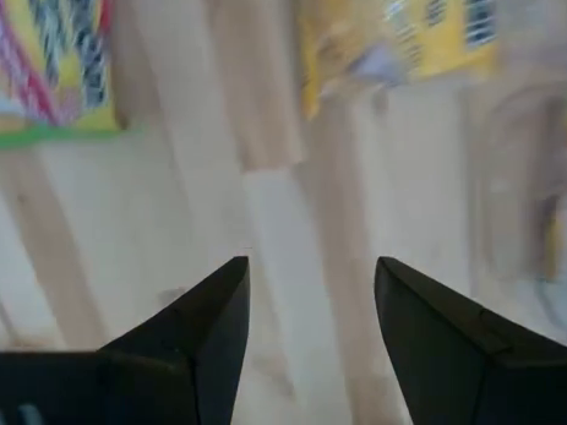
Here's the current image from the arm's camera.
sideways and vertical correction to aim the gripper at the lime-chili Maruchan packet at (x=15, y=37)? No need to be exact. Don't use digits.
one hundred fifty-six millimetres to the left and sixty-eight millimetres up
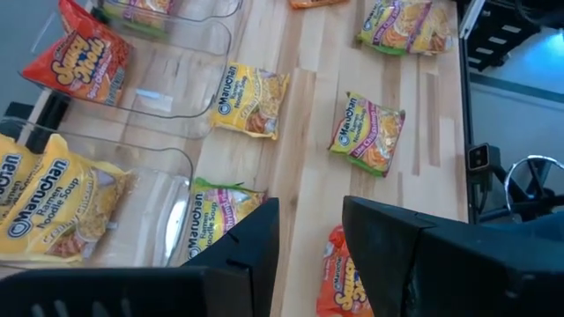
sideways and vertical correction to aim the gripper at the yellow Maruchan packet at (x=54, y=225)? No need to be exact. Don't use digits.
two hundred ninety millimetres to the left and one hundred thirty-five millimetres down
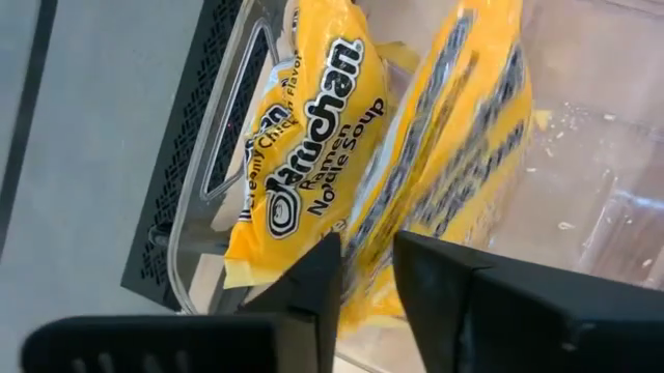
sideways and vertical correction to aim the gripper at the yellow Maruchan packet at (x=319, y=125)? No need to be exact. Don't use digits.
seventeen millimetres to the left and thirty-four millimetres up
